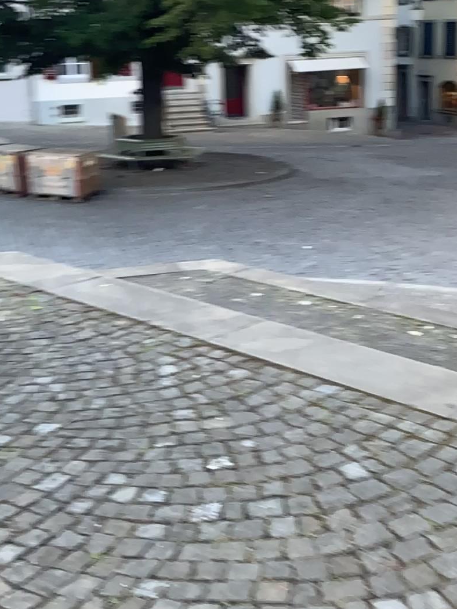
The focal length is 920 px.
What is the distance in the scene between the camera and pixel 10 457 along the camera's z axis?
289 cm

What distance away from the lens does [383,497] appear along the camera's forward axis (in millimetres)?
2550

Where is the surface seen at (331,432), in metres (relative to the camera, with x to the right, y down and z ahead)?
(0.32, 0.40, 2.94)

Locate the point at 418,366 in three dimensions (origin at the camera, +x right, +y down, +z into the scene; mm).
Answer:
(695, 227, 3391)

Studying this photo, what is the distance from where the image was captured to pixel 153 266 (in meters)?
4.92

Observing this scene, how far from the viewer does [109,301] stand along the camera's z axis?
4.28 metres

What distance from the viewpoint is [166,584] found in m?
2.23

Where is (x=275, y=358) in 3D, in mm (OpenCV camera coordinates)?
(176, 199, 3495)

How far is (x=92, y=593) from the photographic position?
2.22 meters

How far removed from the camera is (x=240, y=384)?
333cm

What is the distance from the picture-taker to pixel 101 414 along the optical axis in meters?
3.15

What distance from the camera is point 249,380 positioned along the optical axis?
3369mm
